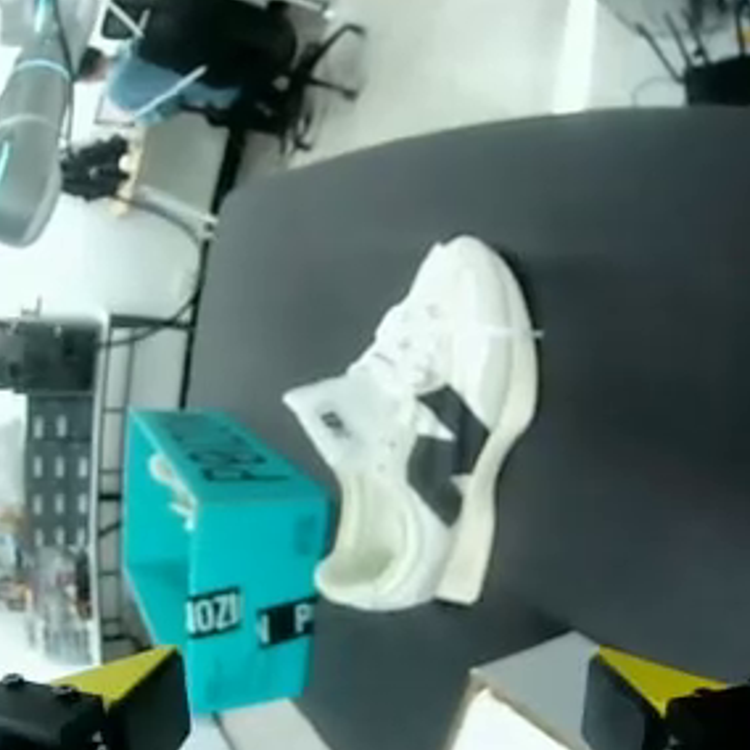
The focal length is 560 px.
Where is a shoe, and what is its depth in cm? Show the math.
Location: (415, 431)
Endpoints: (405, 300), (428, 598)
Size in the image = √((428 − 405)² + (598 − 300)²) = 299 px
Physical size ≈ 22.0 cm
Depth = focal length × physical size ÷ size in the image = 560 × 22.0 ÷ 299 = 41.2 cm
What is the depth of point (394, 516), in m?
0.393
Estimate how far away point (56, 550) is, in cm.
287.8
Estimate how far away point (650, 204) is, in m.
0.312
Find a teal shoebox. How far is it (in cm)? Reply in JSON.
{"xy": [225, 524], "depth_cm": 54.5}
